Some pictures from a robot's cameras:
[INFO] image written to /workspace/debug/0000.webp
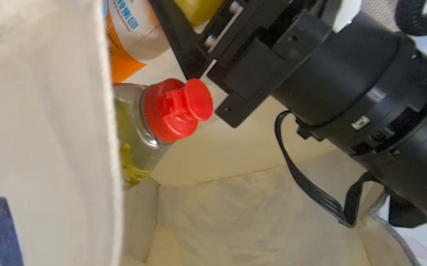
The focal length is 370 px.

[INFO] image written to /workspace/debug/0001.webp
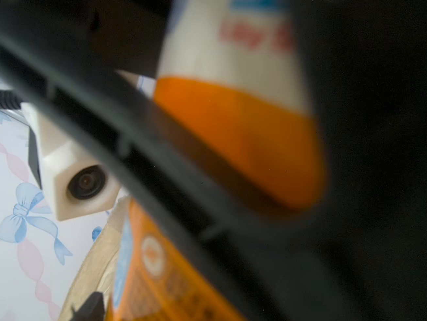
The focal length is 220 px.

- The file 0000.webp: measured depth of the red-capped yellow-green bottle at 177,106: 0.181 metres
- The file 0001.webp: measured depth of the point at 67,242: 0.453 metres
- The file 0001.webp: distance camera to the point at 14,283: 0.341 metres
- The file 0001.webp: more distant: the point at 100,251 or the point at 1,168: The point at 1,168
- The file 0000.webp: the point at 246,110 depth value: 0.200 metres
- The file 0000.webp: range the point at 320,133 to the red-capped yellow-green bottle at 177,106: 0.083 metres
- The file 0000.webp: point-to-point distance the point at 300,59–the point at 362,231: 0.174 metres
